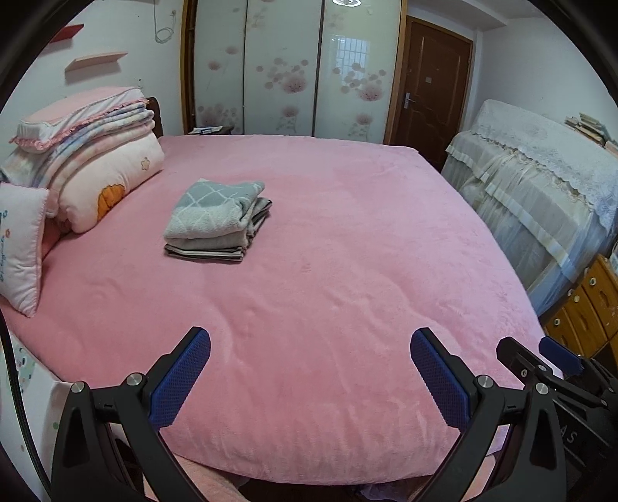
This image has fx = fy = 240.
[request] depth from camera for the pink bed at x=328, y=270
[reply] 523 millimetres
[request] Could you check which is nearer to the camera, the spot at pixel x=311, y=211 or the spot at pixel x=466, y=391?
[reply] The spot at pixel x=466, y=391
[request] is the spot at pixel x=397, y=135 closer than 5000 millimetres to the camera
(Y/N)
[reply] Y
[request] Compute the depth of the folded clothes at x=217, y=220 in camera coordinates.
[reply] 501 millimetres
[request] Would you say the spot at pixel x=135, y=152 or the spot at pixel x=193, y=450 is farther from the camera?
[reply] The spot at pixel x=135, y=152
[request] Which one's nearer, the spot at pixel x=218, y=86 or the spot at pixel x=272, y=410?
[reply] The spot at pixel x=272, y=410
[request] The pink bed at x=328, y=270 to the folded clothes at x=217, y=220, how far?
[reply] 273 millimetres
